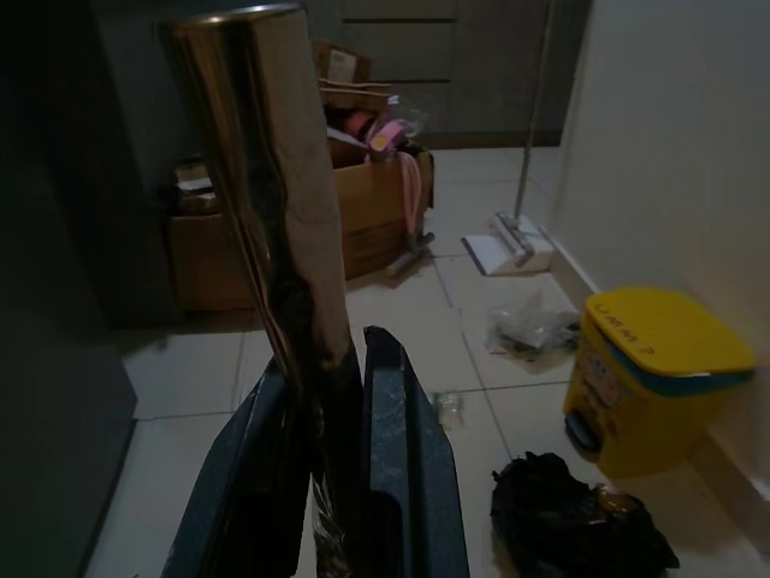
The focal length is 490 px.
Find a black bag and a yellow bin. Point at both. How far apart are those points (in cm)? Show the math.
Black bag: pixel (584, 530), depth ≈ 73.9 cm
Yellow bin: pixel (657, 379), depth ≈ 72.9 cm
Gap across the image ≈ 25.4 cm
Depth gap = 73.9 - 72.9 = 1.0 cm
Distance = √(gap across the image² + depth gap²) = √(25.4² + 1.0²) = 25.4 cm
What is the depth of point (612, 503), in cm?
75.4
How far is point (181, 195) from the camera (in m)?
1.077
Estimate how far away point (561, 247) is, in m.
1.336
